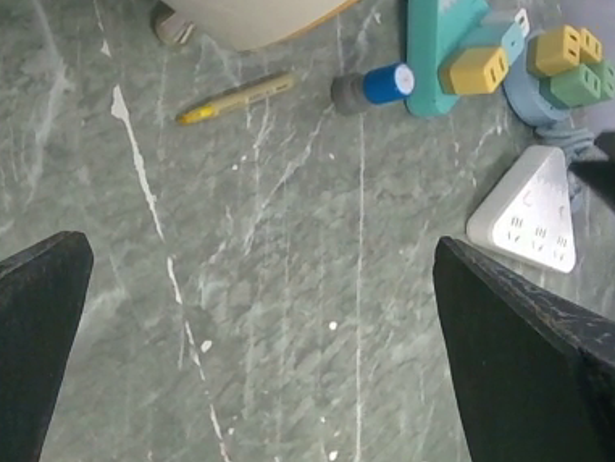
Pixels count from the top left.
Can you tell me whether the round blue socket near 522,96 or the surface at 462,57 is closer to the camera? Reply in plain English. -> It looks like the surface at 462,57 is nearer.
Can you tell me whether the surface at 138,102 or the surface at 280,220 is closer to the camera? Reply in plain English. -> It looks like the surface at 138,102 is nearer.
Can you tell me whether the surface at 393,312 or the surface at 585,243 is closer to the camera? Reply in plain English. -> It looks like the surface at 393,312 is nearer.
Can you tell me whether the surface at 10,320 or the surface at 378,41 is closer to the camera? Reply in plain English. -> It looks like the surface at 10,320 is nearer.
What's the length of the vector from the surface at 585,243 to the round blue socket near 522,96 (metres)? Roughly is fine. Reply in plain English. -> It's about 0.21 m.
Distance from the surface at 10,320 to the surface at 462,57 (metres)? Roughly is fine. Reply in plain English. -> ~0.49 m
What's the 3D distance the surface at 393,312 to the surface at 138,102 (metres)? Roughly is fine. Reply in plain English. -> About 0.27 m, straight-line.
